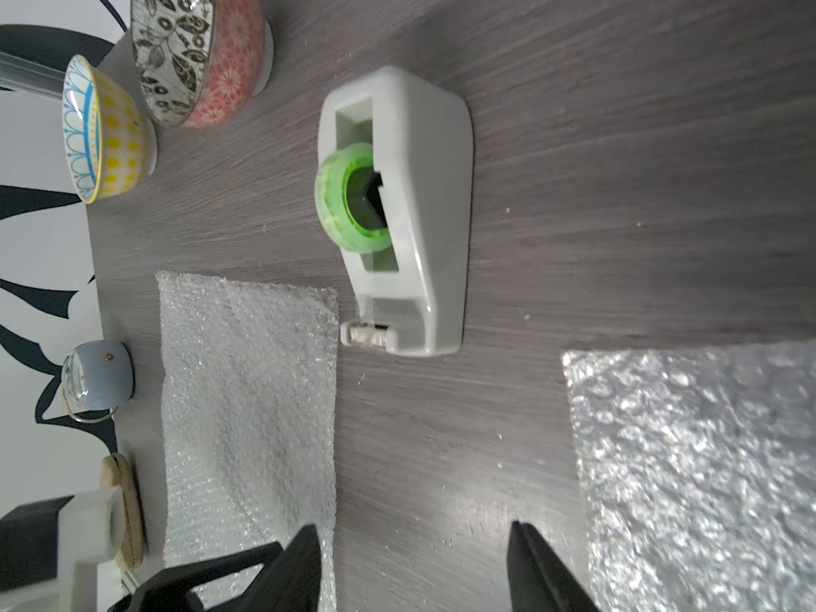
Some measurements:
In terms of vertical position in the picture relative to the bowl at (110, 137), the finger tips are further down.
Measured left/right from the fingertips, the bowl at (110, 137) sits 28.6 cm left.
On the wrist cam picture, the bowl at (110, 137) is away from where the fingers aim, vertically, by 8.0 cm up.
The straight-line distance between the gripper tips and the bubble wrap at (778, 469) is 11.9 cm.
